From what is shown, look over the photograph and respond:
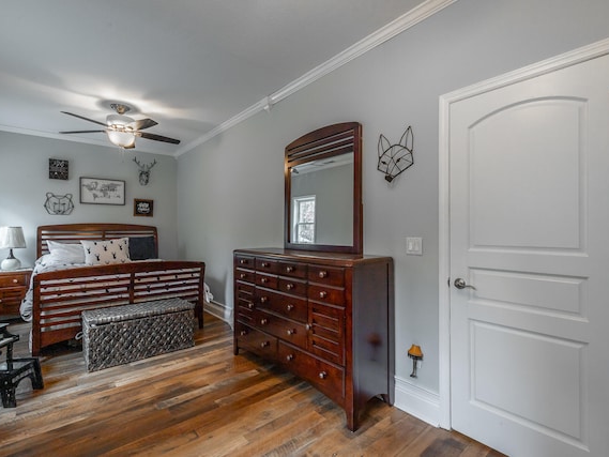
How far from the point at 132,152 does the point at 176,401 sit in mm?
4533

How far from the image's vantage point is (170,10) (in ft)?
6.75

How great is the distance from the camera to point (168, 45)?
2.45 m

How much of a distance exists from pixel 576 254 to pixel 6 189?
6264mm

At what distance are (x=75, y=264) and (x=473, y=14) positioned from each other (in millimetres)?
5004

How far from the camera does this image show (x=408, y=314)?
2.10 metres

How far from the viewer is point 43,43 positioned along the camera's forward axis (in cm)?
241

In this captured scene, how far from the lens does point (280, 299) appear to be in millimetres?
2430

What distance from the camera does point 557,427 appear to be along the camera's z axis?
1.48 meters

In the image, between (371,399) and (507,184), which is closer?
(507,184)

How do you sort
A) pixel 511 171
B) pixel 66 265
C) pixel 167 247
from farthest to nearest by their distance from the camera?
1. pixel 167 247
2. pixel 66 265
3. pixel 511 171

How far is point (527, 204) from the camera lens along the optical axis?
1.57 m

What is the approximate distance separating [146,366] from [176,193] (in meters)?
3.66

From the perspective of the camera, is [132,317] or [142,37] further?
[132,317]

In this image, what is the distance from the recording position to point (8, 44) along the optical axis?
2427 mm

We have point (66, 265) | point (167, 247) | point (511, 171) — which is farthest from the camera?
point (167, 247)

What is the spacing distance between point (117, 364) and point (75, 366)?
13.7 inches

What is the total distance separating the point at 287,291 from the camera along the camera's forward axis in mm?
2366

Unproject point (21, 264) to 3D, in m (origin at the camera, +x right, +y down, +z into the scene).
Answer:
(-3.94, 0.51, 4.51)

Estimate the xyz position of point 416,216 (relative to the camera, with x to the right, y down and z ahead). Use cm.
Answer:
(75, -8, 204)

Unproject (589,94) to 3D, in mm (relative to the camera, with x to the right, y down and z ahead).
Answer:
(1300, -609, 1371)

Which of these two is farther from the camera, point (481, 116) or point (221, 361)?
point (221, 361)

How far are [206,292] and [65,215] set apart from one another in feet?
9.18
